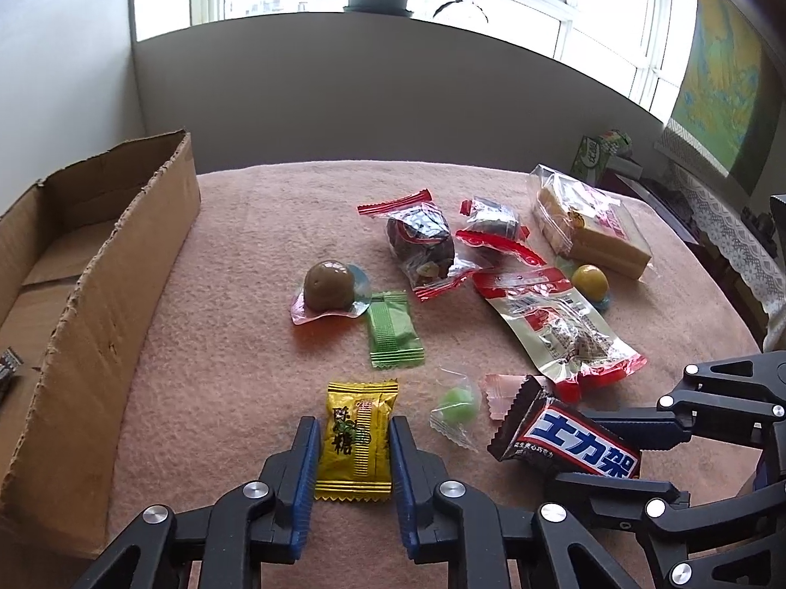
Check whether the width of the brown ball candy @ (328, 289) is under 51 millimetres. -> Yes
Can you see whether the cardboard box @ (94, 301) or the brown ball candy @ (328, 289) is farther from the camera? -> The brown ball candy
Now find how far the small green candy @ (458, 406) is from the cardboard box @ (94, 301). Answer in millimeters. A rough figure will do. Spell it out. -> One hundred thirty-eight millimetres
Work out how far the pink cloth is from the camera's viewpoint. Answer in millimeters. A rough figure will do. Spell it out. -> One hundred thirty-five millimetres
